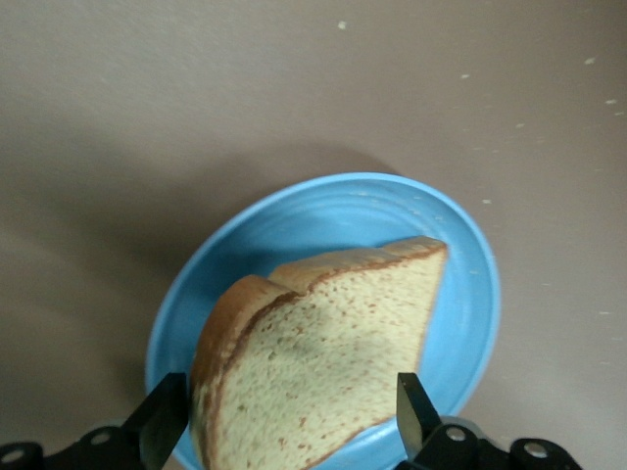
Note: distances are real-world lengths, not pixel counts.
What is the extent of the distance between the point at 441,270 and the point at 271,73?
0.435 ft

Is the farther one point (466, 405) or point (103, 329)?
point (466, 405)

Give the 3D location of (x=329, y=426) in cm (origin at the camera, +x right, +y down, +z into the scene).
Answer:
(0.6, 8.8, 17.7)

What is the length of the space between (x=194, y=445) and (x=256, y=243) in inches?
3.44

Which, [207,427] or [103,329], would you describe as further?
[103,329]

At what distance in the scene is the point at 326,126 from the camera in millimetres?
186

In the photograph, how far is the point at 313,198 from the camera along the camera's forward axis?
181 millimetres

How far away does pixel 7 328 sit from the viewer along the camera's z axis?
0.167m

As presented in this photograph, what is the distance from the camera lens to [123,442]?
0.104 metres

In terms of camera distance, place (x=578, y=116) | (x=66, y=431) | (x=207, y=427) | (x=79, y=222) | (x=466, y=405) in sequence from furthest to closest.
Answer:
(x=466, y=405)
(x=578, y=116)
(x=66, y=431)
(x=79, y=222)
(x=207, y=427)

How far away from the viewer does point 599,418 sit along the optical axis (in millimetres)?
364

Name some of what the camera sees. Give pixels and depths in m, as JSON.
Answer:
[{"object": "toast", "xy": [323, 361], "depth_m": 0.166}, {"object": "plate", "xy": [459, 294], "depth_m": 0.230}]

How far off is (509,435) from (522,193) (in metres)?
0.217

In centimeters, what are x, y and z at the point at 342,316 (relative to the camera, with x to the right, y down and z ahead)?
(1.1, 3.4, 16.6)

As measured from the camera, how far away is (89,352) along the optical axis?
0.599 ft

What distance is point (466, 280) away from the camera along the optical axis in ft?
0.741

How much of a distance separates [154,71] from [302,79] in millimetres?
64

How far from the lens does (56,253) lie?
0.165 m
